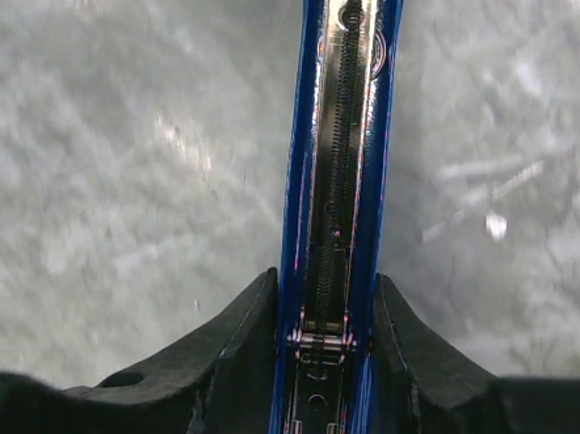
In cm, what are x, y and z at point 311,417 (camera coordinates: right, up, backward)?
(0.6, -5.1, -13.1)

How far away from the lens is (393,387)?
72 mm

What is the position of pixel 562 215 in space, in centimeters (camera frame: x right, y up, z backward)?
(8.0, 0.0, -14.4)

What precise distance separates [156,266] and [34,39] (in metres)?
0.075

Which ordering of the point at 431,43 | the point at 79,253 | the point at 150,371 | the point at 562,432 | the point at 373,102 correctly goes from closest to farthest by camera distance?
1. the point at 562,432
2. the point at 150,371
3. the point at 373,102
4. the point at 431,43
5. the point at 79,253

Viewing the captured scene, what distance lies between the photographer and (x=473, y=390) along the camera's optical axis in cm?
6.9

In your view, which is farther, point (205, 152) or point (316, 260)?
point (205, 152)

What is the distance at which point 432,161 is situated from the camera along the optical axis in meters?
0.147

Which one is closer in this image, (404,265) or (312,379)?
(312,379)

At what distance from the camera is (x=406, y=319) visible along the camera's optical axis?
10.7 cm

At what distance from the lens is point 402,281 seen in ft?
0.503

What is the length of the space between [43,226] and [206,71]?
0.228ft

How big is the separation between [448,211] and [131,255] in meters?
0.097

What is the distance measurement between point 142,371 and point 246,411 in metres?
0.018

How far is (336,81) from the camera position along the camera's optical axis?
0.396 feet

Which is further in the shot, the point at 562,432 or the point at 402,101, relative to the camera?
the point at 402,101

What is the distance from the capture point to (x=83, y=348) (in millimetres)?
171

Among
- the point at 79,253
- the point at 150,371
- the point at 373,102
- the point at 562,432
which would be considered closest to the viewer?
the point at 562,432

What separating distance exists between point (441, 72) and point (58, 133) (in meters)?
0.114

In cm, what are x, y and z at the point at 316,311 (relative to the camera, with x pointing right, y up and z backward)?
(0.7, -2.3, -12.8)

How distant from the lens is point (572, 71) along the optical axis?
0.138m

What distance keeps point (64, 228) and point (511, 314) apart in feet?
0.455

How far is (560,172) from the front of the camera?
0.143m
